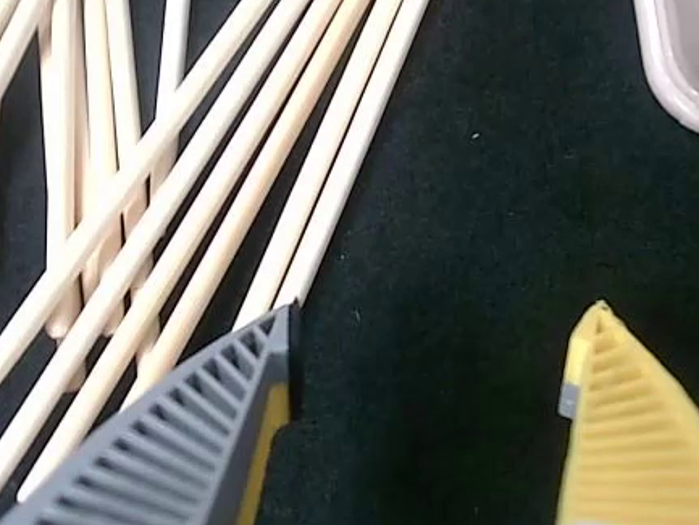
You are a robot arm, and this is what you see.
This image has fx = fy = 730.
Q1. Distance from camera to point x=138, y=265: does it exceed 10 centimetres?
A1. Yes

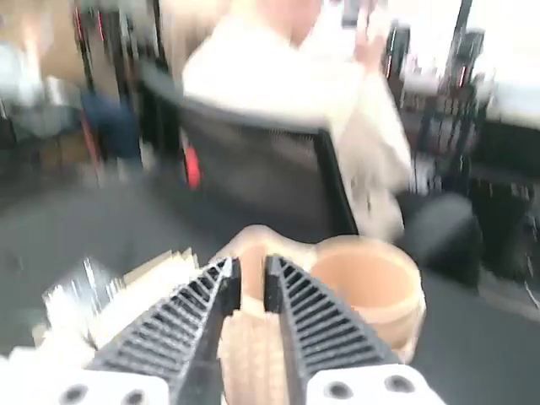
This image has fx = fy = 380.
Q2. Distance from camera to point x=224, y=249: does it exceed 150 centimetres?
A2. No

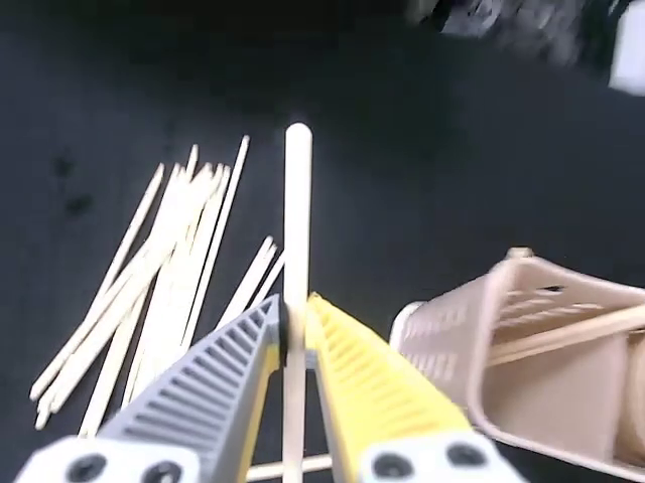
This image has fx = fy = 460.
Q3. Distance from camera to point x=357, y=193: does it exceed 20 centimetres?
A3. Yes

